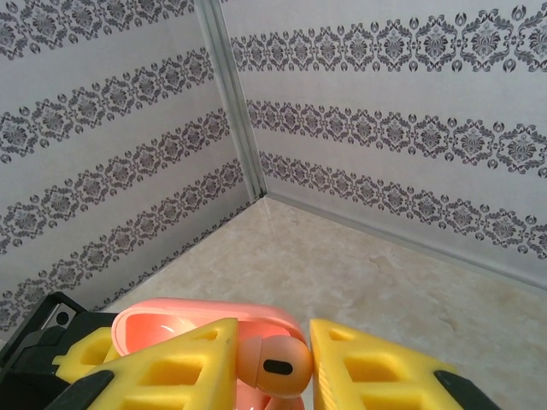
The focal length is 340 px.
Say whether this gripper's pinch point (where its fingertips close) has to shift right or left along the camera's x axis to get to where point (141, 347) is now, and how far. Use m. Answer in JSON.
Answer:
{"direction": "left", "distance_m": 0.042}

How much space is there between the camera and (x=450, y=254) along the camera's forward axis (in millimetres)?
587

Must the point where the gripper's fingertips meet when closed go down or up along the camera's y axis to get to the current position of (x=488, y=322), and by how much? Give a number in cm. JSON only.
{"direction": "down", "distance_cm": 12.5}

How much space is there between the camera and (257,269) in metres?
0.655

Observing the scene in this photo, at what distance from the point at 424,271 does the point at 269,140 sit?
0.449 meters

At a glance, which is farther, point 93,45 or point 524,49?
point 93,45

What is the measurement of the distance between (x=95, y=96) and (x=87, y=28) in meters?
0.110

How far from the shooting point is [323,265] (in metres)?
0.626

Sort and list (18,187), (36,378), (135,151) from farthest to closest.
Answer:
(135,151) → (18,187) → (36,378)

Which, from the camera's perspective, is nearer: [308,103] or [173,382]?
[173,382]

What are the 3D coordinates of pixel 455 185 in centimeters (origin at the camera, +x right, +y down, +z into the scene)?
(28.9, -3.6, 53.2)

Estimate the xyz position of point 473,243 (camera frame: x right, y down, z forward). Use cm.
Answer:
(33.6, 5.9, 55.9)

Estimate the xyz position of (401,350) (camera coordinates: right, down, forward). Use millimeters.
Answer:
(27, 30, 71)

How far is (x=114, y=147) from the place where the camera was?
64.9cm

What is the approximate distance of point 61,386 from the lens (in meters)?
0.119

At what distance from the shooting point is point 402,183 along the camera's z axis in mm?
601

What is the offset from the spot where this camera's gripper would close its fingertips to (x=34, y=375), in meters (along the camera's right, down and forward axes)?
(-0.085, 0.023, 0.024)

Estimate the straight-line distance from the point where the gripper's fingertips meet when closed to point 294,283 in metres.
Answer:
0.523

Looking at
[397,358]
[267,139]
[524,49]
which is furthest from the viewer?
[267,139]

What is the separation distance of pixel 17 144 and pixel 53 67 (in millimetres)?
139

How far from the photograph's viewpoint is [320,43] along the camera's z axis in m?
0.571

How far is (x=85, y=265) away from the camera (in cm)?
67.0

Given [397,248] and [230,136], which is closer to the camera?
[397,248]

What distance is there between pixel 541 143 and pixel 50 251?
794 mm

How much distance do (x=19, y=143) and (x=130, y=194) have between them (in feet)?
0.685

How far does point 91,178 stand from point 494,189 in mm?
687

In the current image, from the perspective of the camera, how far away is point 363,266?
1.979 feet
